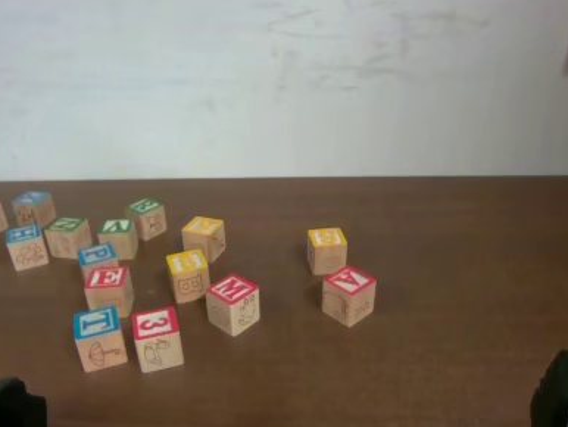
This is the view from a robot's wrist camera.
If the pale block seen at [348, 301] and the yellow block seen at [187, 262] swapped places, on which side of the pale block seen at [348, 301] would the yellow block seen at [187, 262] then be in the image, right or left?
Answer:
right
Measuring how far the yellow block seen at [187, 262] is from the pale block seen at [348, 301], with the tape's end hooked on the yellow block seen at [187, 262], which way does the tape run across the photo: left or right?
Answer:
right
